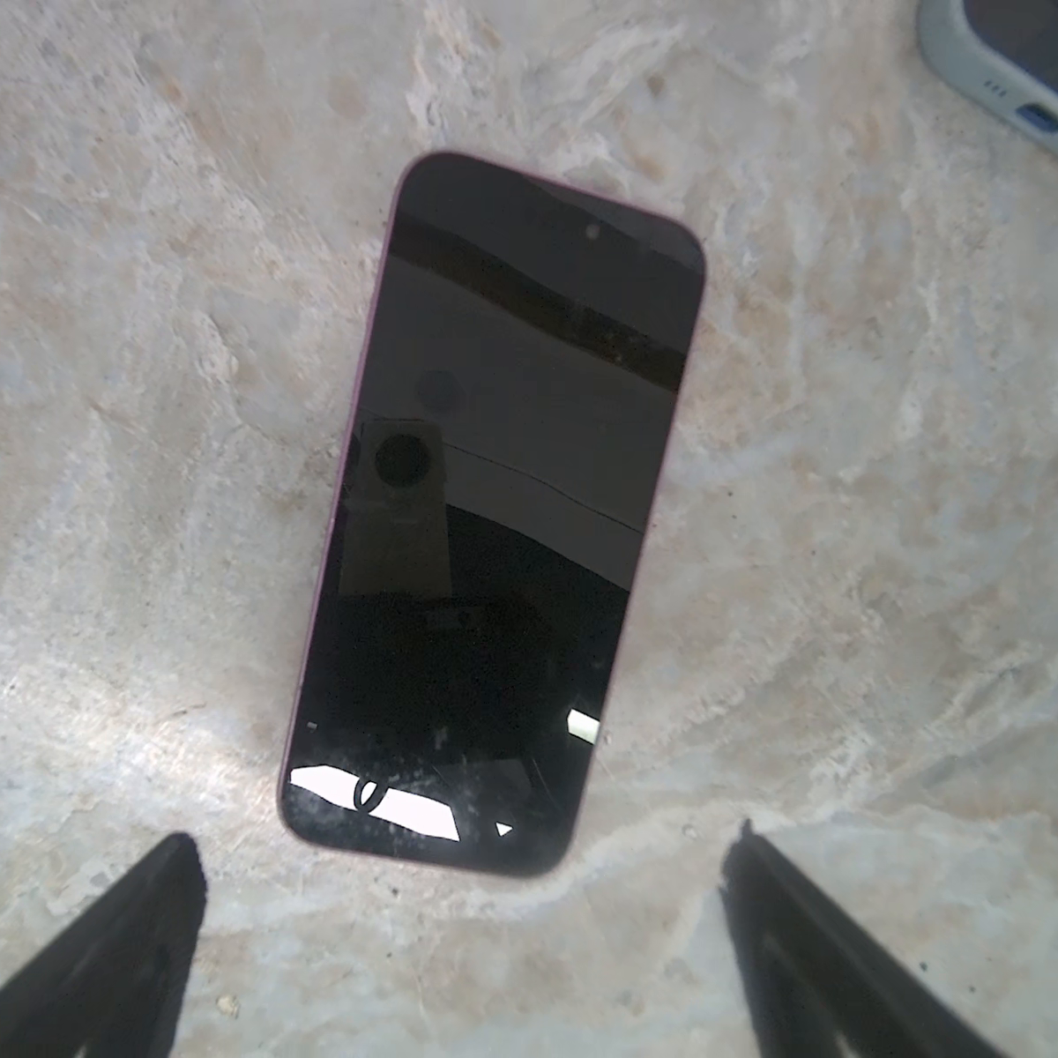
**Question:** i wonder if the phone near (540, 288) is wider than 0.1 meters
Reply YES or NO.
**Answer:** NO.

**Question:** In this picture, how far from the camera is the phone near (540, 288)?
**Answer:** 13.4 centimeters.

